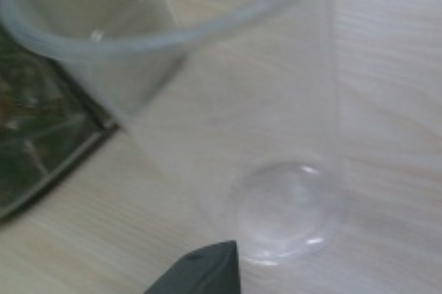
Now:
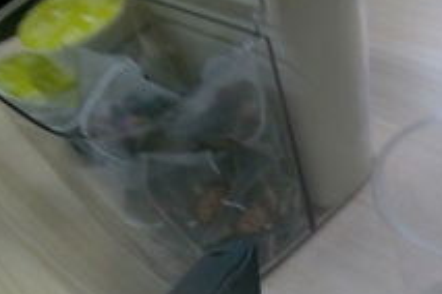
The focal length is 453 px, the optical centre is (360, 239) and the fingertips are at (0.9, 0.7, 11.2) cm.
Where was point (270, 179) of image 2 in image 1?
out of view
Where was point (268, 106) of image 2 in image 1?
out of view
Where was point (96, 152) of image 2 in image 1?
out of view
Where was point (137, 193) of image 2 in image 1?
out of view
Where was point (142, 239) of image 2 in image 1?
out of view
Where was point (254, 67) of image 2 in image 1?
out of view
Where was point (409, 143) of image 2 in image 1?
out of view
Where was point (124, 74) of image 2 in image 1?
out of view
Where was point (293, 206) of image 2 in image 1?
[49, 96]
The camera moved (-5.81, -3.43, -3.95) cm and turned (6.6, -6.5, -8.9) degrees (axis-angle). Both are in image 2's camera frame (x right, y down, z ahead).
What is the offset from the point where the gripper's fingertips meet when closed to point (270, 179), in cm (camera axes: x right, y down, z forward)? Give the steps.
Match in image 1: out of view, so can't triangulate
Depth by eye ≈ 21.2 cm
Right of the camera = (x − centre x) × depth ÷ focal length = (270 − 360) × 21.2 ÷ 453 = -4.2 cm
Down from the camera = (y − centre y) × depth ÷ focal length = (179 − 239) × 21.2 ÷ 453 = -2.8 cm
Offset = (right, down, depth) − fingertips = (-4.2, -2.8, 21.2) − (0.9, 0.7, 11.2) = (-5.1, -3.5, 10.0) cm
Would the fingertips close on that exact spot? no
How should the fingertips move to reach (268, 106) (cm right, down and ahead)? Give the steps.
Match in image 1: out of view, so can't triangulate
Depth by eye ≈ 19.1 cm
Right of the camera = (x − centre x) × depth ÷ focal length = (268 − 360) × 19.1 ÷ 453 = -3.9 cm
Down from the camera = (y − centre y) × depth ÷ focal length = (106 − 239) × 19.1 ÷ 453 = -5.6 cm
Offset = (right, down, depth) − fingertips = (-3.9, -5.6, 19.1) − (0.9, 0.7, 11.2) = (-4.8, -6.3, 7.9) cm
Would the fingertips close on that exact spot? no
